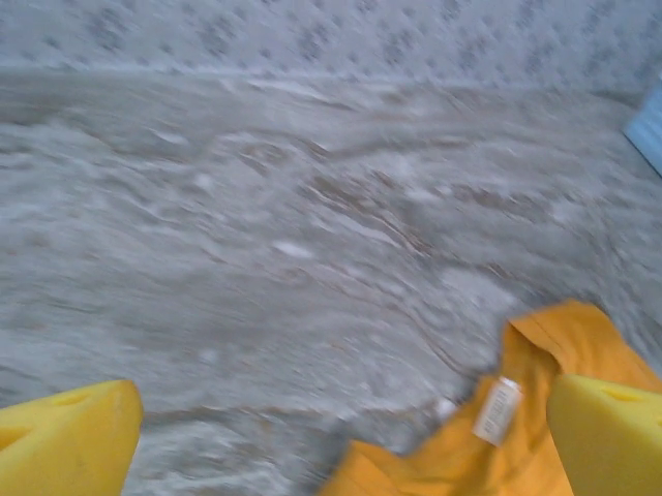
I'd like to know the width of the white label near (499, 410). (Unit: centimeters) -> About 2.0 centimeters across.
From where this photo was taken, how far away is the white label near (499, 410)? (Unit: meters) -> I'd say 0.272 meters.
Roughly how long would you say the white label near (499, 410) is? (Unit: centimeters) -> I make the white label near (499, 410) about 4.5 centimeters.
